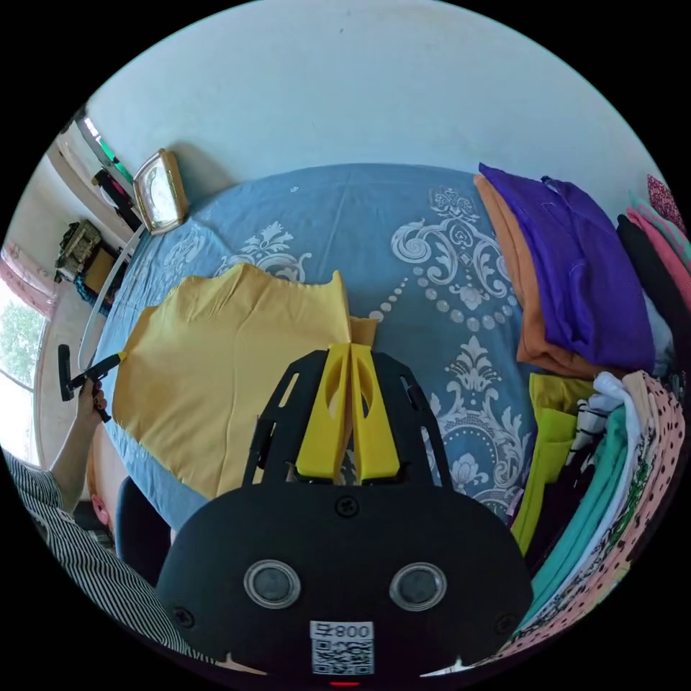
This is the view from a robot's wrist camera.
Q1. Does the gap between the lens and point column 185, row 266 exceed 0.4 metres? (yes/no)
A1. yes

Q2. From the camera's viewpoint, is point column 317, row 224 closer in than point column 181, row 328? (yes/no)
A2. no

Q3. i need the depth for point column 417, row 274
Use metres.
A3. 0.369 metres

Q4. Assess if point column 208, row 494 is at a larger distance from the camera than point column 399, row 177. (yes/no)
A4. no

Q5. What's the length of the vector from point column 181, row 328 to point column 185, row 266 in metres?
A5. 0.379 metres

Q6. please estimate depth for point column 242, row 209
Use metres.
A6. 0.593 metres

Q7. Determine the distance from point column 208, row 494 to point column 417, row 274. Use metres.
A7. 0.615 metres

